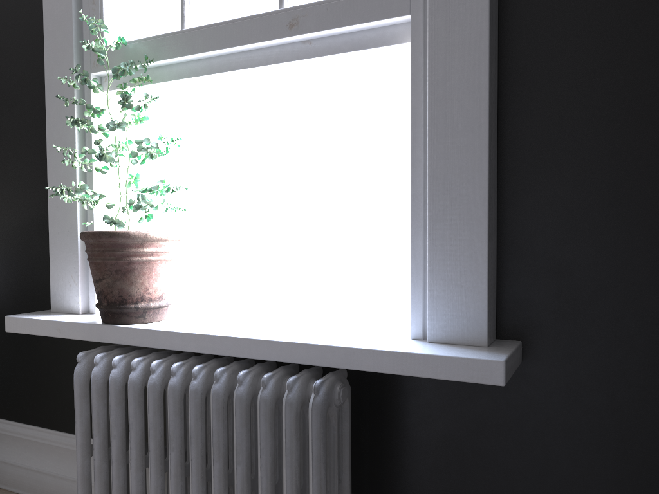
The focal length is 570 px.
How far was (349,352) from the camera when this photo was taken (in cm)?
165

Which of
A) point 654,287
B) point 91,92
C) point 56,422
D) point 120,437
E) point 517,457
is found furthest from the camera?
point 56,422

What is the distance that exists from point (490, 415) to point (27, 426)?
7.24ft

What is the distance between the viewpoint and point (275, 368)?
1.92 meters

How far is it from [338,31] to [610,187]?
0.97 metres

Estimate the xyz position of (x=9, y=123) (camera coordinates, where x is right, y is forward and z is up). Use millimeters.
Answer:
(-1530, 2732, 648)

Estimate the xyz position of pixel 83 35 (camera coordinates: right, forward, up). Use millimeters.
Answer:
(-1005, 2336, 915)

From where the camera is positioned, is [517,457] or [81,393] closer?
[517,457]

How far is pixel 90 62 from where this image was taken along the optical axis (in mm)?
2328

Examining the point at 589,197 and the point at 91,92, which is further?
the point at 91,92

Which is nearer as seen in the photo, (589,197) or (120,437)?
(589,197)

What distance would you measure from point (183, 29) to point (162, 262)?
87 cm

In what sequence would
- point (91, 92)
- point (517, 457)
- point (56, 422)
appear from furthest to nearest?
point (56, 422), point (91, 92), point (517, 457)

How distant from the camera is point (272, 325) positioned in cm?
205

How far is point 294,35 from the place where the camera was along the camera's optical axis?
191 cm

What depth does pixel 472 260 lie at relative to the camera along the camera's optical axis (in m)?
1.64

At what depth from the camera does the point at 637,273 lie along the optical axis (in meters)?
1.58

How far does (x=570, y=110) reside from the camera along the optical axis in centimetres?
164

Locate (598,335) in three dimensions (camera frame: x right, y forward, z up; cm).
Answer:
(77, 163, -22)

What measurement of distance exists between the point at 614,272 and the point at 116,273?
1623 millimetres

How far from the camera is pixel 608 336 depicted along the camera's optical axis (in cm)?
162

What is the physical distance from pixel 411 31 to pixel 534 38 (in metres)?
0.36

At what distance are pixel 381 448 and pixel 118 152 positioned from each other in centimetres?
143
